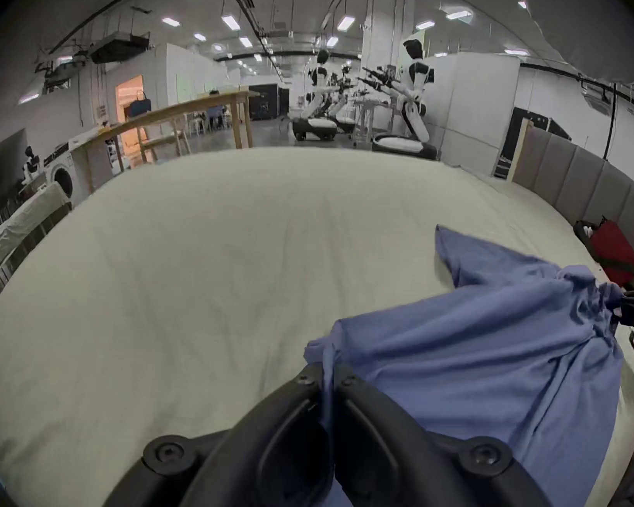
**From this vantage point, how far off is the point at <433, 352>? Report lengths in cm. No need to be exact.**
15cm.

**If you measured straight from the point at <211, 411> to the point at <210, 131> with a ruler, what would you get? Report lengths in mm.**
6709mm.

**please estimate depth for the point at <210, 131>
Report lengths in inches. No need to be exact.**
199in.

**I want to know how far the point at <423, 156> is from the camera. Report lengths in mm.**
2058mm.

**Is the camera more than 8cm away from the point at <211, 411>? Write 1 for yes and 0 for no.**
1

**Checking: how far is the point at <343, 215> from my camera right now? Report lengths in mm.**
362mm.

